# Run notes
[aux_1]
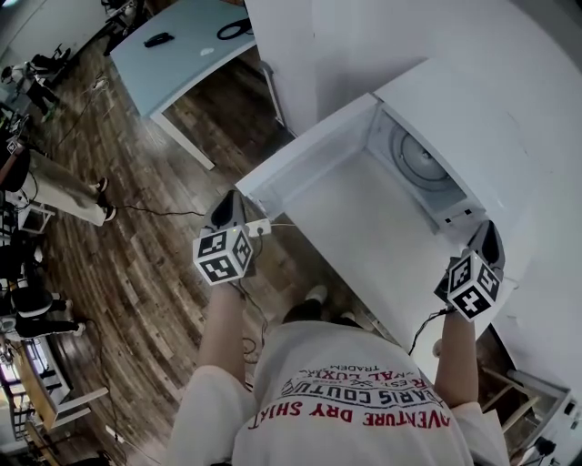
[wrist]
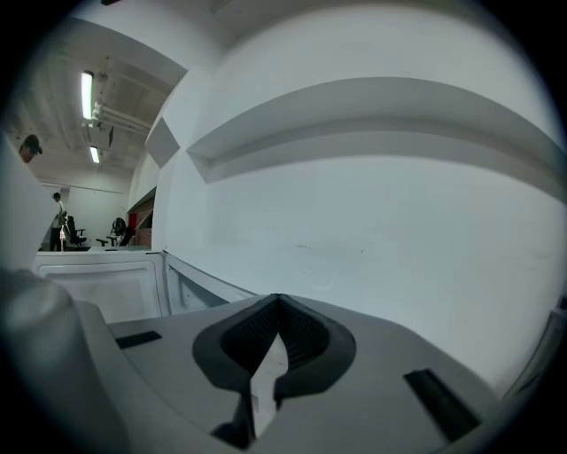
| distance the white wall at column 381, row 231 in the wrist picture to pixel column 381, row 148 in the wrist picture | 258 millimetres. |
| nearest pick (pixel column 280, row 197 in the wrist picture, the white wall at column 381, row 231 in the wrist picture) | The white wall at column 381, row 231 in the wrist picture. |
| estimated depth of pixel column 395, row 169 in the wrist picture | 306 millimetres. |
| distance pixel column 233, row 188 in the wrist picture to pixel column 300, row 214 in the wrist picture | 352 millimetres. |
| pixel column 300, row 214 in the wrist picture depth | 433 millimetres. |
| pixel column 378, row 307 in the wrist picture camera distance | 305 millimetres. |
